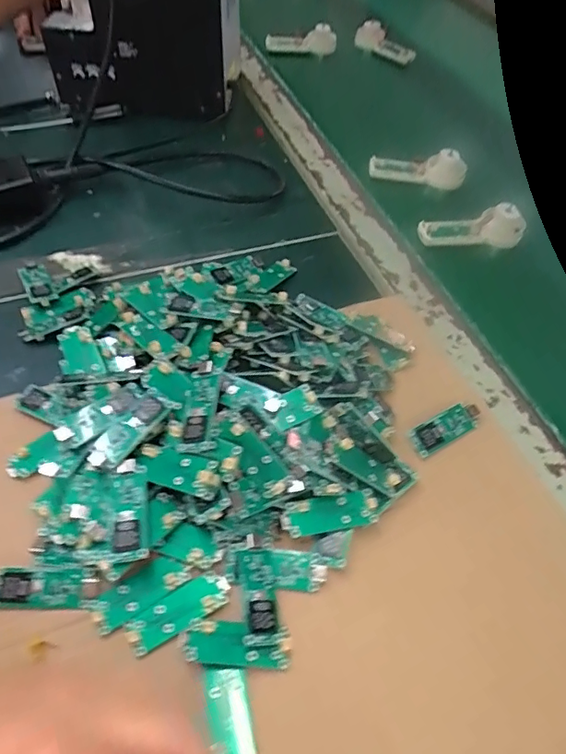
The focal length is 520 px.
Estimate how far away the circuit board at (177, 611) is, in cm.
25.7
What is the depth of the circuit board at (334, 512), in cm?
28.2
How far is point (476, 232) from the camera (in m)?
0.448
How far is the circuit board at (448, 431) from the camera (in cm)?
32.7
